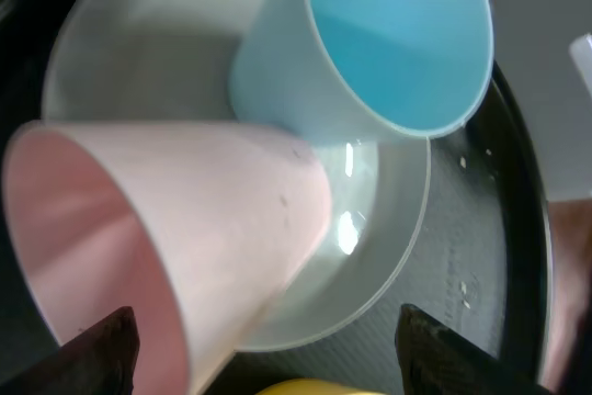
how much left or right till im lined up with the blue cup at 386,51
Measure in cm. Round it. -> 5 cm to the right, roughly.
Tell me the horizontal and vertical moves to align the end effector with the plate at 140,61. Measure in cm. Round it. -> 5 cm to the left and 6 cm up should do it.
How should I move — left/right, up/down — so the gripper aims at the pink cup at 167,214 (cm)? Round it. -> Shift it 2 cm to the left and 4 cm up.
Question for the scene: gripper goes 5 cm ahead in its facing direction — is the blue cup at 386,51 still beyond it? (Y/N) -> Y.
